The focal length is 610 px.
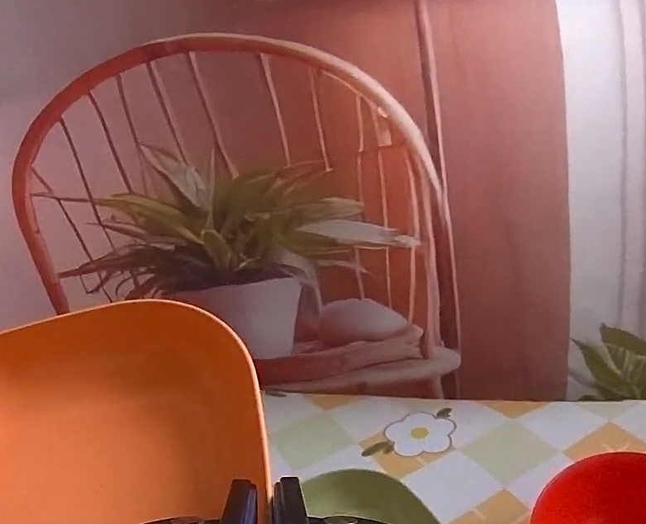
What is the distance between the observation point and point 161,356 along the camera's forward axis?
19.2cm

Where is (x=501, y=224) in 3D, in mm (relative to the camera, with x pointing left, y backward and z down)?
(-160, -537, -36)

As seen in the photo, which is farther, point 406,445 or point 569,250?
point 569,250

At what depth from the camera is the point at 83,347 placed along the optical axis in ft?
0.643

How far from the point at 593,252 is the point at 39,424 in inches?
19.39

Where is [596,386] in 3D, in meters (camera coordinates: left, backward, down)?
(-0.285, -0.586, 0.120)

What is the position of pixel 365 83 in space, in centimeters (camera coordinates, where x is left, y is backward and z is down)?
(-3.6, -48.3, -14.4)

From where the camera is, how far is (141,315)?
0.631 feet

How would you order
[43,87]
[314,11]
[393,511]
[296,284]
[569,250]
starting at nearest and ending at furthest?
[393,511] < [314,11] < [43,87] < [569,250] < [296,284]

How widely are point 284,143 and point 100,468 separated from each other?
38.2 centimetres

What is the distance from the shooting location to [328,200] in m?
0.546

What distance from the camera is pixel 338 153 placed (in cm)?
52.0

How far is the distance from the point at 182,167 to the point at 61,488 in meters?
0.397

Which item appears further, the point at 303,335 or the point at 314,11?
the point at 303,335

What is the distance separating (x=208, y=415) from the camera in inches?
6.98

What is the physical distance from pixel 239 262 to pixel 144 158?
0.447ft

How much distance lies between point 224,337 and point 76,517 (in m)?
0.072

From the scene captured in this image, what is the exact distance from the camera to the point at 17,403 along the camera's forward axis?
0.632ft

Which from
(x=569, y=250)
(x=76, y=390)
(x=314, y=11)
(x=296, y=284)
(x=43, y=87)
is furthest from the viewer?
(x=296, y=284)

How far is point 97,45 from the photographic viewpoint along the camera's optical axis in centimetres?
47.2

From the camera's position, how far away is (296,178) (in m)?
0.537

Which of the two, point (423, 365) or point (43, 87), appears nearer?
point (43, 87)

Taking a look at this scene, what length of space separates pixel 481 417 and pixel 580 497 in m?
0.142
